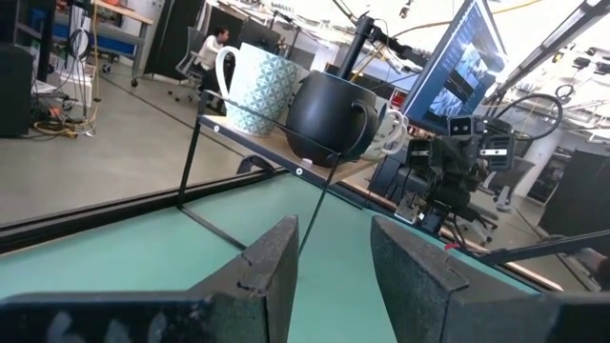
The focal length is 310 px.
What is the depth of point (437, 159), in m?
0.567
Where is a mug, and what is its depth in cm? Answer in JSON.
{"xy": [265, 74], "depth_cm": 37.4}
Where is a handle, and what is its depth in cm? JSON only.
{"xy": [358, 104], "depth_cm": 34.8}
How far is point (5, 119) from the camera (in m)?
2.054
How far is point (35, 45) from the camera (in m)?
2.392
